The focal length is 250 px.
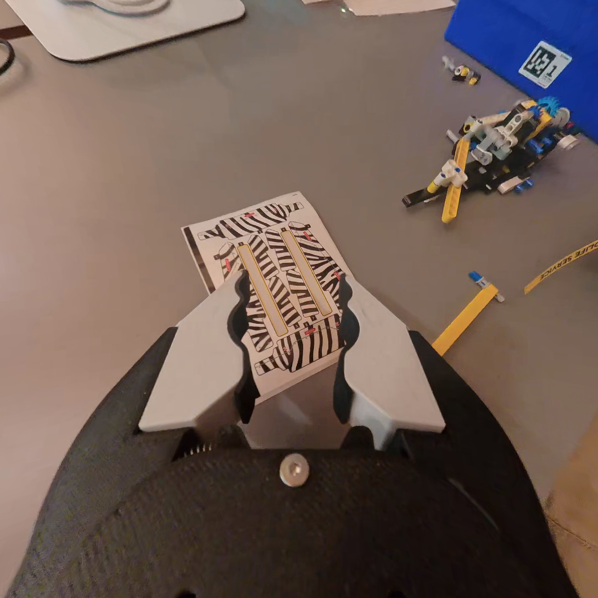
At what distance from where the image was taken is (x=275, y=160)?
234mm

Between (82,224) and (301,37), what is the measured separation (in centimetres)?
33.6

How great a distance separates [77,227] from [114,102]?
13.9 cm

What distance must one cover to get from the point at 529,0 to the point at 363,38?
17.6cm

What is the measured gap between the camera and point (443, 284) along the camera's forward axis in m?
0.208

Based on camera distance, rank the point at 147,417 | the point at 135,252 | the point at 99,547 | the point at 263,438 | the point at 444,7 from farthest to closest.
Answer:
the point at 444,7 → the point at 135,252 → the point at 263,438 → the point at 147,417 → the point at 99,547

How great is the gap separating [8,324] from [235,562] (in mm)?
212

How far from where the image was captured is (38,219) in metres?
0.185

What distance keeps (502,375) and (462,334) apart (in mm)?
39

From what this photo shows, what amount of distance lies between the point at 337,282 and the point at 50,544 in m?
0.179

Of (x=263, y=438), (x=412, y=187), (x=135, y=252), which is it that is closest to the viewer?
(x=263, y=438)

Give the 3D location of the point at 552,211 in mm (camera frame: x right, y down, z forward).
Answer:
(255, -89, 253)

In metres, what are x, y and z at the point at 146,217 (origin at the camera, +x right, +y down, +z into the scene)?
(-0.120, -0.064, 0.197)

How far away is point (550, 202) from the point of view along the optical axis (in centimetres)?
25.7

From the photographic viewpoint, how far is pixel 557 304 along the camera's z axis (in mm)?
214

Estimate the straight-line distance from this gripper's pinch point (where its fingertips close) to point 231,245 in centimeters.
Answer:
7.4

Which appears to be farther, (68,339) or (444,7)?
(444,7)

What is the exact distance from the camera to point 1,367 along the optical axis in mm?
150

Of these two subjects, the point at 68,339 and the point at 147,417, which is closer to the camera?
the point at 147,417

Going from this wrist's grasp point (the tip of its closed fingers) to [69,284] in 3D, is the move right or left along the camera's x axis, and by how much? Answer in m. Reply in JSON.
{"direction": "left", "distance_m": 0.157}

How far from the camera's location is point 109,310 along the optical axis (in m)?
0.169

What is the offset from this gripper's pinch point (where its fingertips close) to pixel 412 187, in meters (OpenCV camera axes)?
(0.110, -0.093, 0.089)

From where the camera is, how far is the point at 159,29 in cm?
27.4

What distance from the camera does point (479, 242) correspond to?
22.8cm

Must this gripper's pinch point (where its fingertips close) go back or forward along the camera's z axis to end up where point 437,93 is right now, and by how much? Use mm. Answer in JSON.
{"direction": "forward", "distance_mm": 148}

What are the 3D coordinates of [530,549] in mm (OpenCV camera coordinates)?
(40, 43, 43)

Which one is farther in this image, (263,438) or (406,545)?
(263,438)
